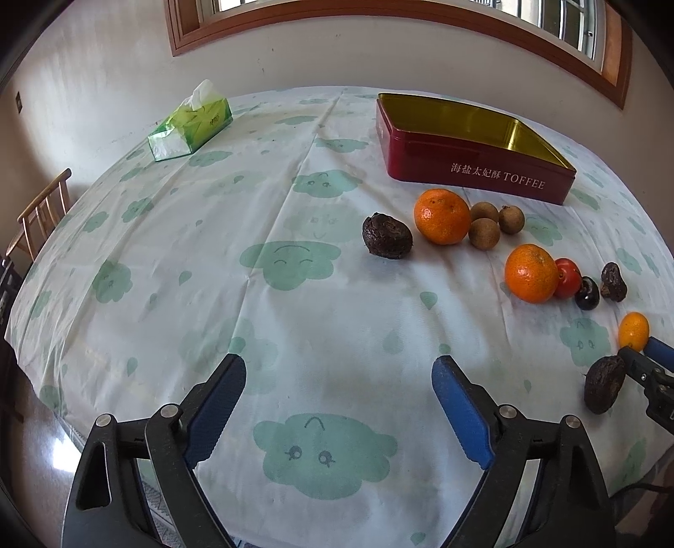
**Question:** Which would take more wrapping paper to cover completely, the dark wrinkled fruit near column 387, row 236 or the green tissue pack near column 204, row 113? Answer in JSON.
**Answer:** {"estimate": "the green tissue pack"}

**Question:** From the camera's angle, does the green tissue pack near column 204, row 113 head right if it's pushed away from the dark wrinkled fruit near column 387, row 236? Answer in JSON.
**Answer:** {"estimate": "no"}

**Question:** If the arm on the image's right takes whichever of the two is further right, which does it take, the dark wrinkled fruit near column 387, row 236 or the green tissue pack near column 204, row 113? Answer in JSON.
**Answer:** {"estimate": "the dark wrinkled fruit"}

**Question:** Is the sign of range_to(the green tissue pack near column 204, row 113) minus range_to(the dark wrinkled fruit near column 387, row 236) positive or negative? Answer in JSON.
**Answer:** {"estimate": "positive"}

**Question:** Were the photo printed and hung upside down on a wall, which of the green tissue pack near column 204, row 113 or the dark wrinkled fruit near column 387, row 236 would be seen nearer the floor? Answer in JSON.
**Answer:** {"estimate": "the green tissue pack"}

